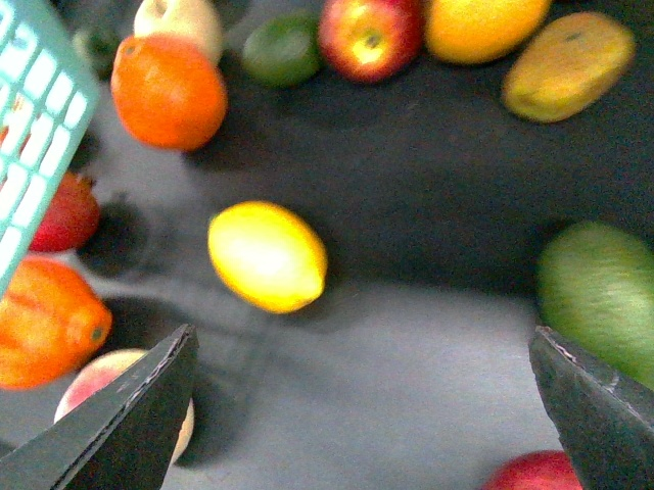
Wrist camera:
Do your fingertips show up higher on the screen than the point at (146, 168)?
No
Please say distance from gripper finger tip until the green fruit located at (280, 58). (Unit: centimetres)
30.3 centimetres
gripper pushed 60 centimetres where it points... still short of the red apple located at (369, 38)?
No
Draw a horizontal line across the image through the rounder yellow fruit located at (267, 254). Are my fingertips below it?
Yes
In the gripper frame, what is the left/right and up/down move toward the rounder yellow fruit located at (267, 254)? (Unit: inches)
1.8 inches to the left, then 2.3 inches down
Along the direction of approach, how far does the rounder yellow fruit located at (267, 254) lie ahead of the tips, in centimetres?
14.1 centimetres
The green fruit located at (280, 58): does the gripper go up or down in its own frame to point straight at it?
Up
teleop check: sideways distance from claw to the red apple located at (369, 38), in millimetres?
22 millimetres to the right
